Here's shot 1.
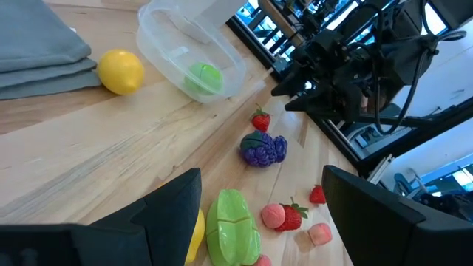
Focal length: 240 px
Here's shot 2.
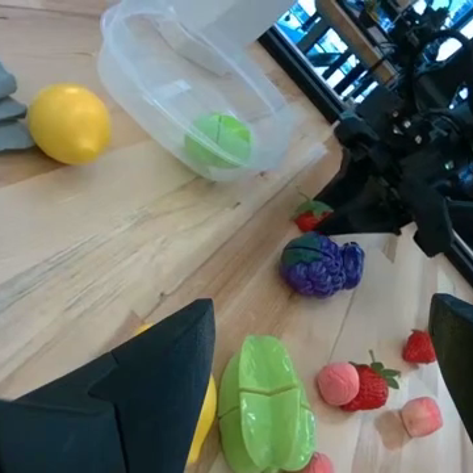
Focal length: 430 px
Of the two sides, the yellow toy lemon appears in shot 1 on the left.
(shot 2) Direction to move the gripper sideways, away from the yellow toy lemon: right.
